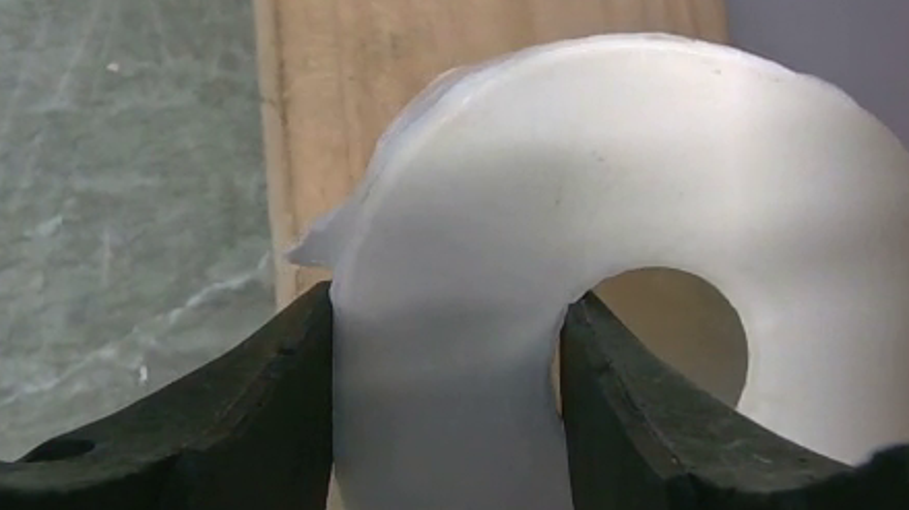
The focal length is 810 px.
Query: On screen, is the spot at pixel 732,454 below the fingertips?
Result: Yes.
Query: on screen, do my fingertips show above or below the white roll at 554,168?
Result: Below.
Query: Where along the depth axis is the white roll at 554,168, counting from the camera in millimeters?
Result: ~127 millimetres.
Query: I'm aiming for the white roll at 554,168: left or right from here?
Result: Right.
